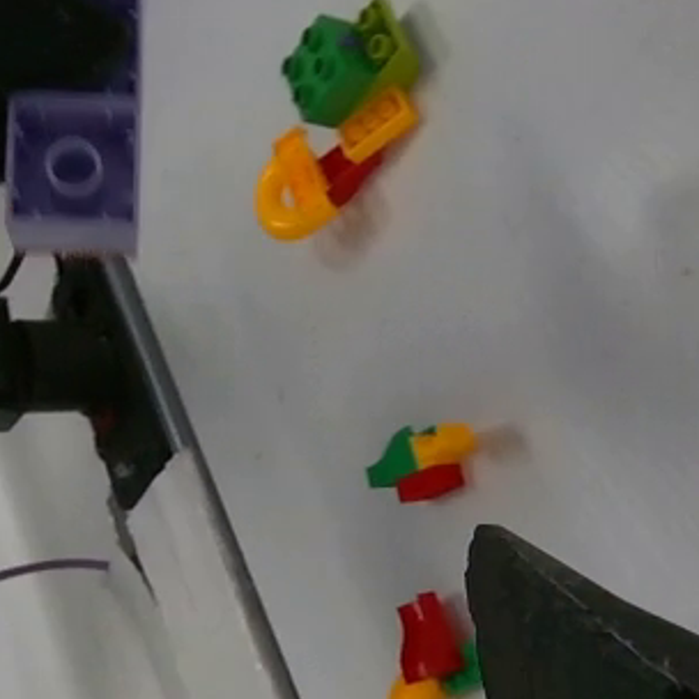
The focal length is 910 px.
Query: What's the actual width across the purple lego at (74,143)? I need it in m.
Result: The purple lego at (74,143): about 0.032 m.
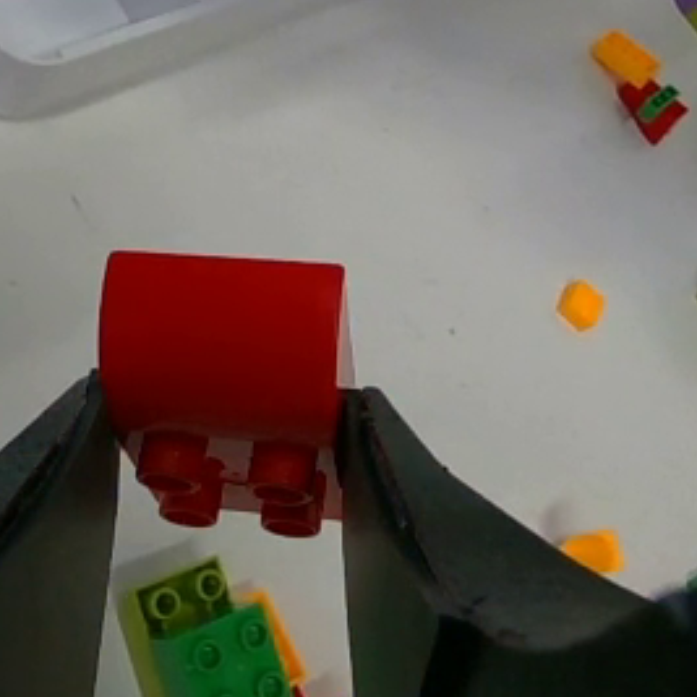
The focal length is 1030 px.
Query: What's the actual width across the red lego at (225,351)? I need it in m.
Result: The red lego at (225,351): about 0.031 m.
